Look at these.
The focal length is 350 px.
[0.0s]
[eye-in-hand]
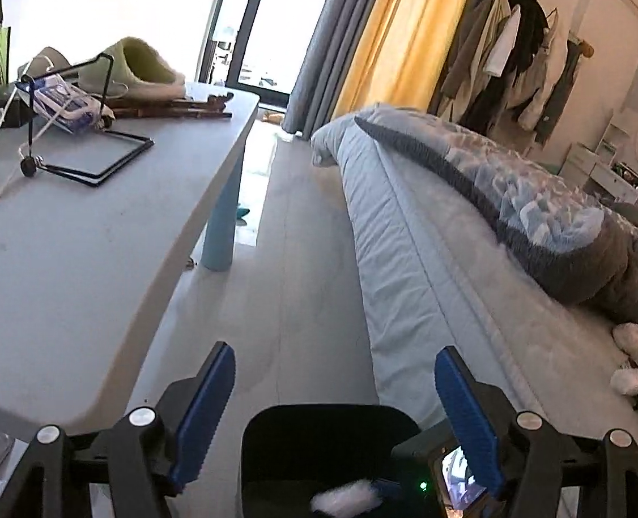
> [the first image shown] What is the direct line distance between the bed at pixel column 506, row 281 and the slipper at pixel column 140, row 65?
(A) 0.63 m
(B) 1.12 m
(A)
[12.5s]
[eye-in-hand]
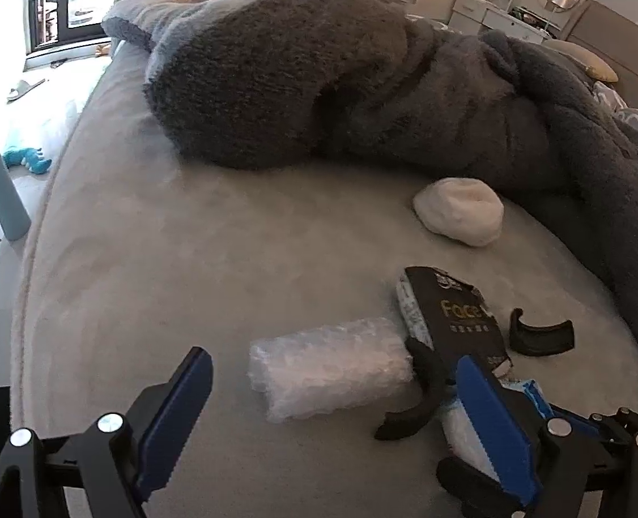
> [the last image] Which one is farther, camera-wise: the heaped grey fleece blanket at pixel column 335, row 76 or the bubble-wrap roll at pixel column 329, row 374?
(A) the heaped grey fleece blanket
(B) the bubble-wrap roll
(A)
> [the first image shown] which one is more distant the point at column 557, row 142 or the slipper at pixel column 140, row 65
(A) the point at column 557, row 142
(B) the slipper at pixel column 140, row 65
(A)
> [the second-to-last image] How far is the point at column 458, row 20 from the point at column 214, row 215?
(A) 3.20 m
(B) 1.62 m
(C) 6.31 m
(B)
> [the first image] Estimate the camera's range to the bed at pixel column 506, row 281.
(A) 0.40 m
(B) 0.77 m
(A)
